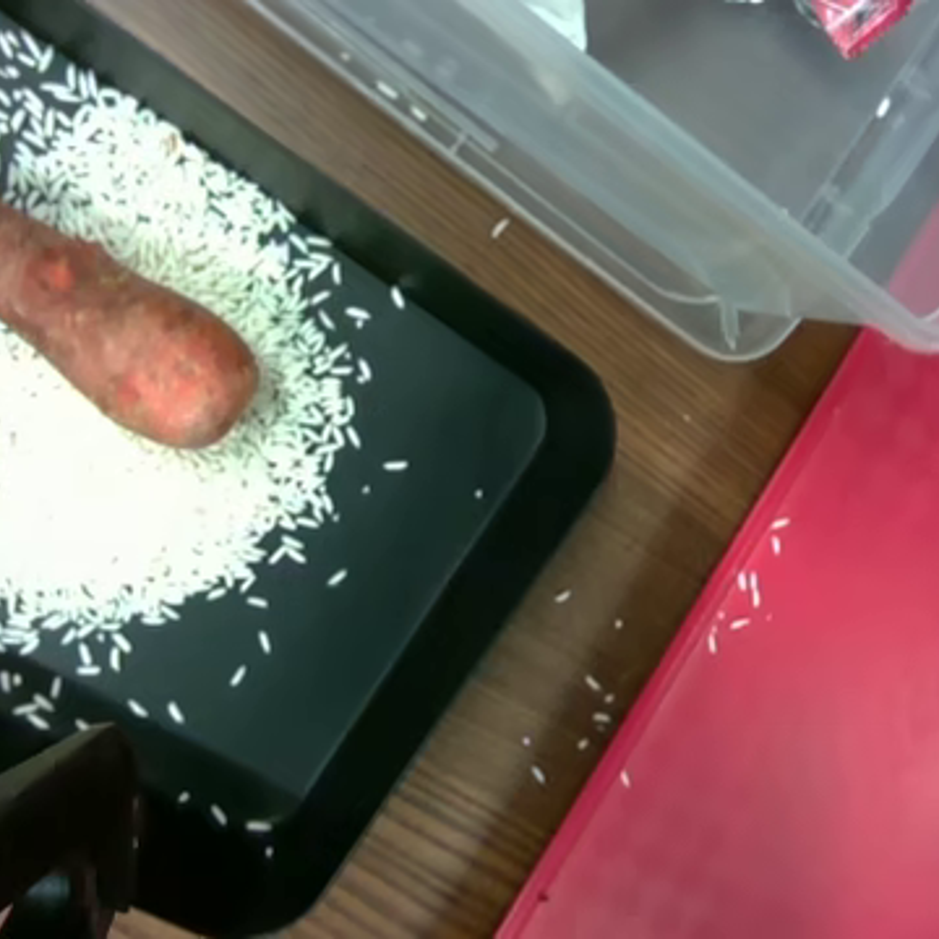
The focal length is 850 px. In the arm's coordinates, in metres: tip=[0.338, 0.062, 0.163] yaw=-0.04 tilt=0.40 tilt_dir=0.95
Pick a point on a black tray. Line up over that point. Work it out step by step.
Black tray: pixel (478, 483)
Spot straight below the gripper: (430, 513)
Offset right in the picture ≈ 0.015 m
Offset up in the picture ≈ 0.009 m
Picture right, in the arm's axes = (cos(yaw), sin(yaw)) = (cos(-0.04), sin(-0.04)) = (0.999, -0.040)
Picture up, in the arm's axes = (-sin(yaw), cos(yaw)) = (0.040, 0.999)
Move = offset right × picture right + offset up × picture up = 0.015 × (0.999, -0.040) + 0.009 × (0.040, 0.999) = (0.015, 0.008) m
Target = tip + move = (0.338, 0.062) + (0.015, 0.008) = (0.353, 0.070) m
Length of the move = √(0.015² + 0.008²) = 0.017 m
Already lined up (within 0.02 m)? 0.017 < 0.02, so yes
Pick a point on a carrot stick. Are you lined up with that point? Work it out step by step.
Carrot stick: pixel (9, 249)
Spot straight below the gripper: (430, 513)
Offset right in the picture ≈ -0.102 m
Offset up in the picture ≈ 0.072 m
Picture right, in the arm's axes = (cos(yaw), sin(yaw)) = (cos(-0.04), sin(-0.04)) = (0.999, -0.040)
Picture up, in the arm's axes = (-sin(yaw), cos(yaw)) = (0.040, 0.999)
Move = offset right × picture right + offset up × picture up = -0.102 × (0.999, -0.040) + 0.072 × (0.040, 0.999) = (-0.099, 0.076) m
Target = tip + move = (0.338, 0.062) + (-0.099, 0.076) = (0.239, 0.138) m
Length of the move = √((-0.099)² + 0.076²) = 0.125 m
Lined up (within 0.02 m)? 0.125 ≥ 0.02, so no
